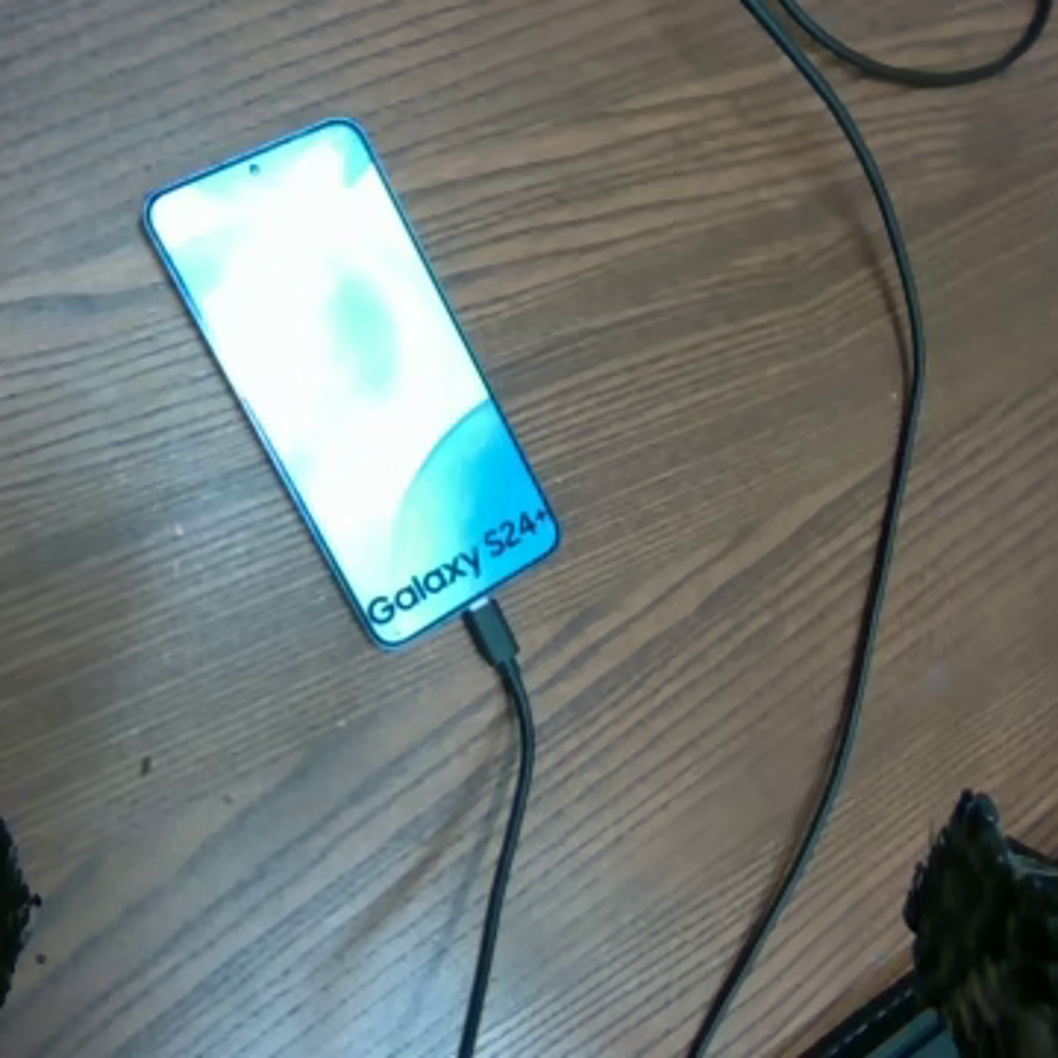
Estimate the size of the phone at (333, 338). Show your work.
True size ≈ 15.6 cm
Endpoints: (242, 156), (466, 603)
Apparent size = √((466 − 242)² + (603 − 156)²) = 500 px
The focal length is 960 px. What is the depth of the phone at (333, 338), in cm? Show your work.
Distance from the camera = focal length × true size / apparent size = 960 × 15.6 / 500 = 30.0 cm
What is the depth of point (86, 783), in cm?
28.2
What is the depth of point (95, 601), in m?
0.28
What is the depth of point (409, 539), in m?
0.31
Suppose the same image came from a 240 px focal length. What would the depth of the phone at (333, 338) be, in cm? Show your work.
Distance from the camera = focal length × true size / apparent size = 240 × 15.6 / 500 = 7.5 cm
